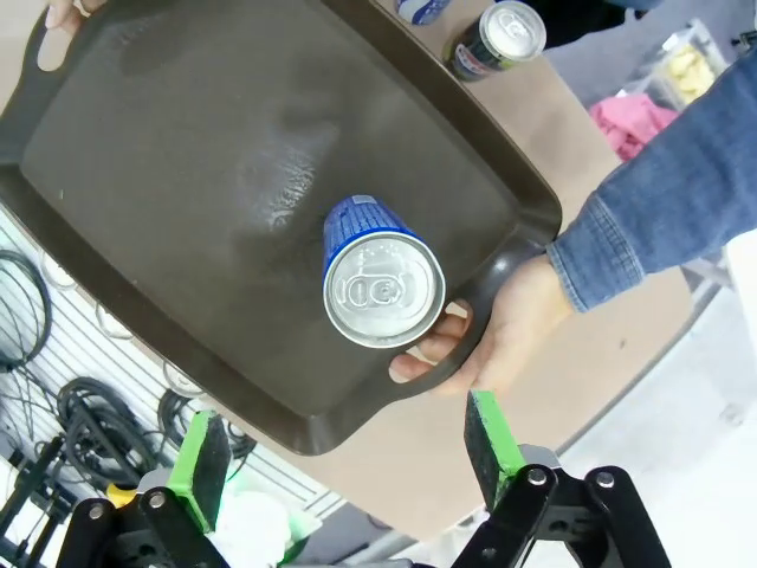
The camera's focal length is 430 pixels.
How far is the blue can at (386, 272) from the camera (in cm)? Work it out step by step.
True size ≈ 5.0 cm
Edges: (323, 272), (442, 272)
Size in the image = 442 − 323 = 119 px
Distance = focal length × true size ÷ size in the image = 430 × 5.0 ÷ 119 = 18.1 cm
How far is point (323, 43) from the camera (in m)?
0.26
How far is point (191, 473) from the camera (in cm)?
9.9
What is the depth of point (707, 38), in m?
1.00
